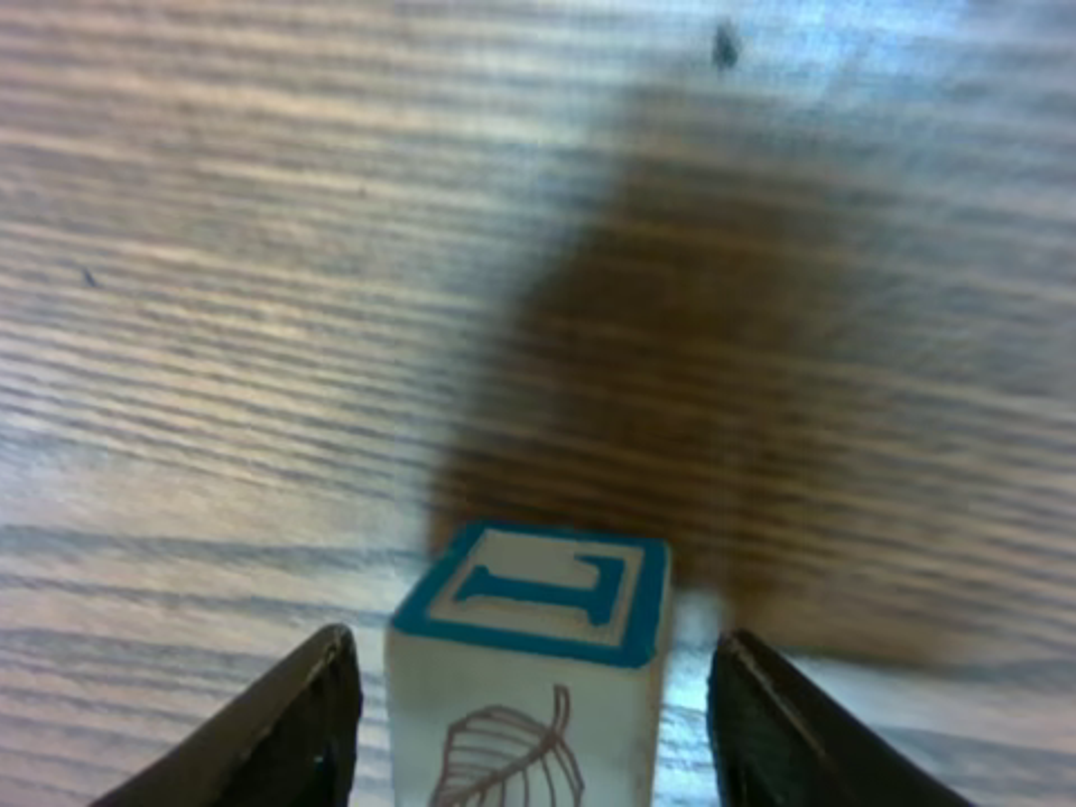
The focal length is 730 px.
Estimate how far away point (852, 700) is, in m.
0.10
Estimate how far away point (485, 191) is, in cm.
9.4
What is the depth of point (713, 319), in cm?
9.1
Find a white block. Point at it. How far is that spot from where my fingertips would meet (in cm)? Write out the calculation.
Where the fingertips would meet: at (530, 667), depth ≈ 9.5 cm
White block: at (530, 619), depth ≈ 8.1 cm
Forward = object depth - fingertip depth = 8.1 - 9.5 = -1.4 cm
Right of the fingertips ≈ 0.0 cm
Down from the fingertips ≈ -1.1 cm
Straight-line distance = √(forward² + right² + down²) = √((-1.4)² + 0.0² + (-1.1)²) = 1.8 cm
